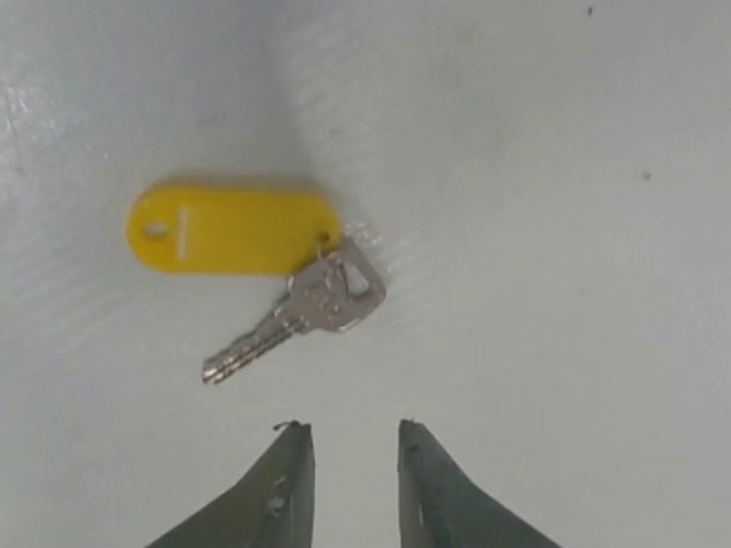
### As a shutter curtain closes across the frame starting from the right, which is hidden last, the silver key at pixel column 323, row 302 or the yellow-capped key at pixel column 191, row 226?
the yellow-capped key

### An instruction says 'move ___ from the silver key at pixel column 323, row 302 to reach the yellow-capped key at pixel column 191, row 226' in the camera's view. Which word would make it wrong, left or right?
right

